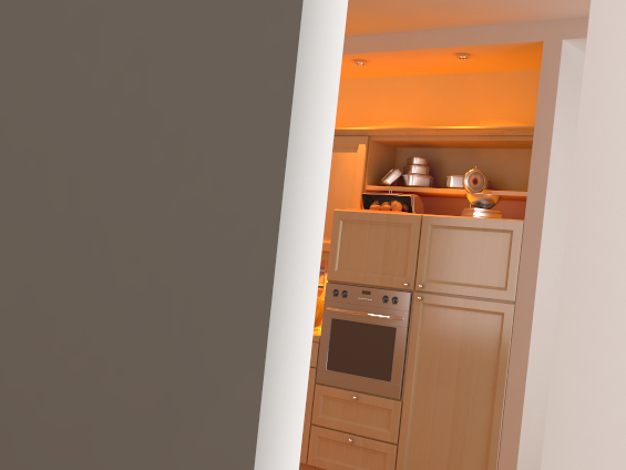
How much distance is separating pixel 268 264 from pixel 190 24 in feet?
1.31

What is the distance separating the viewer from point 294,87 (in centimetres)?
134

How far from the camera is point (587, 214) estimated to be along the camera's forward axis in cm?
243

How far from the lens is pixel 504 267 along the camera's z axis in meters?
5.04

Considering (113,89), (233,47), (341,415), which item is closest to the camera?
(233,47)

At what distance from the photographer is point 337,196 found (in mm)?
6056

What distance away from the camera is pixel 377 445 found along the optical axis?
5393mm

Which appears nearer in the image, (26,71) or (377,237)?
(26,71)

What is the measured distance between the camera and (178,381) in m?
1.43

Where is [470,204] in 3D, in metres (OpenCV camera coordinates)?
(0.86, -0.16, 5.41)

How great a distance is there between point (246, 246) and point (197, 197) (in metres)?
0.12

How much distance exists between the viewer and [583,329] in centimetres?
241

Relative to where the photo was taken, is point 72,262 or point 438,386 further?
point 438,386

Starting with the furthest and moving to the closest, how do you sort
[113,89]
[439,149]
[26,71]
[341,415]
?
[439,149]
[341,415]
[26,71]
[113,89]

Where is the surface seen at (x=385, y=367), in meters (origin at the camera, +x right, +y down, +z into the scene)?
(0.40, 0.73, 5.42)

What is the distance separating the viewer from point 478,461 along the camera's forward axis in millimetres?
5030

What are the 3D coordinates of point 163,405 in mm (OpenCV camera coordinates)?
(-222, 252, 1442)

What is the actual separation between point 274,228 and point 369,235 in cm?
424

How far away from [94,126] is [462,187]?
4233 millimetres

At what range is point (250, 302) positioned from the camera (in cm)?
136

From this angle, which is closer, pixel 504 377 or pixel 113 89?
pixel 113 89

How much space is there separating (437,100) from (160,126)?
4.72m

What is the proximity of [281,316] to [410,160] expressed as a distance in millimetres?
4656
